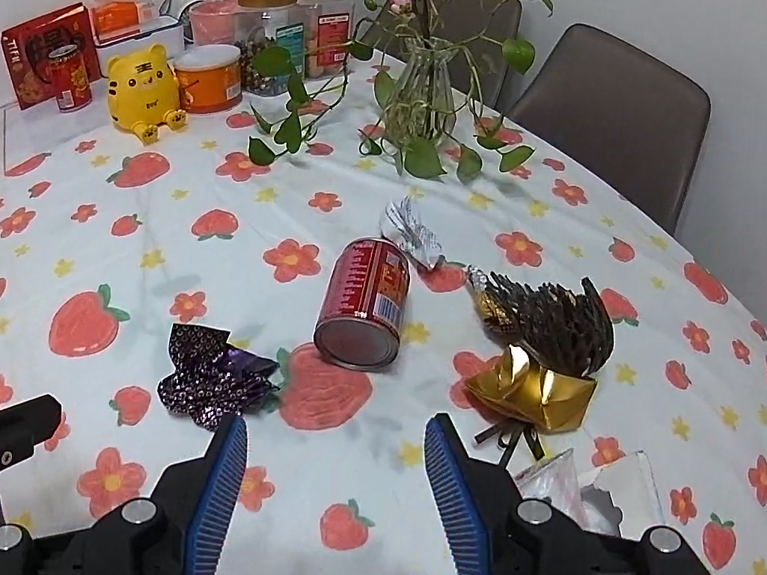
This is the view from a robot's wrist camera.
Measured along its longest side, the red drink can @ x=358, y=333 is about 10.7 centimeters.
The red box @ x=29, y=42 and the red drink can @ x=358, y=333 sit about 81.4 centimeters from each other.
The red drink can @ x=358, y=333 has a width of 5.8 centimeters.
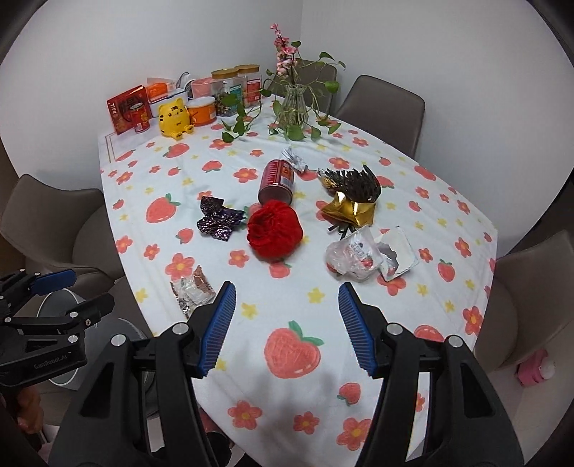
The flowering plant @ x=291, y=114 and the red cloth ball @ x=276, y=232 sit about 43.9 centimeters from each other.
The red cloth ball has a width of 8.6 centimeters.
